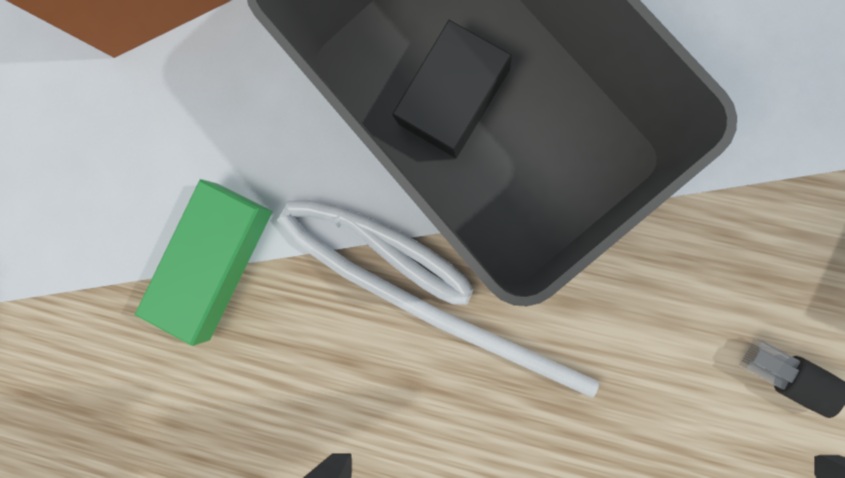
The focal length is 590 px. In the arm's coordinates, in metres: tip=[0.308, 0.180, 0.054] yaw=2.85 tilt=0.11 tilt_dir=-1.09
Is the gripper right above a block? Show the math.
Block: at (203, 263)
Where the gripper would land: (534, 365)
Error right in the image ~ -0.124 m
Error up in the image ~ 0.039 m
Image right, in the arm's axes = (cos(yaw), sin(yaw)) = (cos(2.85), sin(2.85)) = (-0.958, 0.287)
Image up, in the arm's axes = (-sin(yaw), cos(yaw)) = (-0.287, -0.958)
Move = error right * image right + error up * image up = -0.124 * (-0.958, 0.287) + 0.039 * (-0.287, -0.958) = (0.108, -0.073) m
New position = tip + move = (0.308, 0.180) + (0.108, -0.073) = (0.416, 0.107) m
Distance to move = sqrt(0.108**2 + (-0.073)**2) = 0.130 m
Lined up (within 0.02 m)? 0.130 >= 0.02, so no
